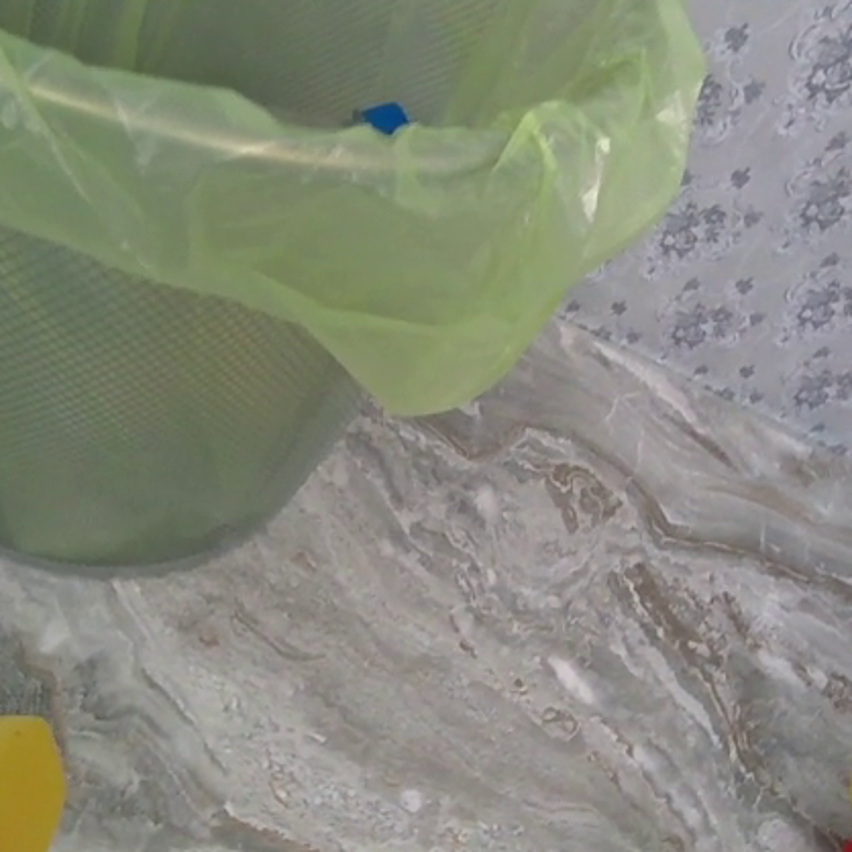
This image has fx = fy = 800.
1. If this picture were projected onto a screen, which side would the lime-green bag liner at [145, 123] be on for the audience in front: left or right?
left
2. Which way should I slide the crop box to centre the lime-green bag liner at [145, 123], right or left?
left
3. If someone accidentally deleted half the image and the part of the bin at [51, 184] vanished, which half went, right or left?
left
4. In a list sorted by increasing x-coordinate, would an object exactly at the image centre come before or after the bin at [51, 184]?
after
